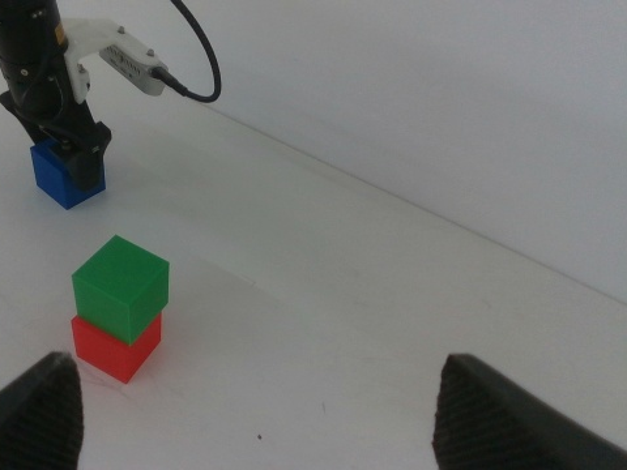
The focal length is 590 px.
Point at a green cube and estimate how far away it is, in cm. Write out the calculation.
Location: (122, 280)
Opposite edges: (82, 266), (159, 310)
Size in pixels = √((159 - 82)² + (310 - 266)²) = 89 px
Real size ≈ 6.8 cm
Distance = focal length · real size / size in pixels = 590 · 6.8 / 89 = 45.1 cm
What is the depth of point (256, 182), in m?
0.685
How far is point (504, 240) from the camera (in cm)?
65.6
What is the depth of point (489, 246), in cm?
65.3
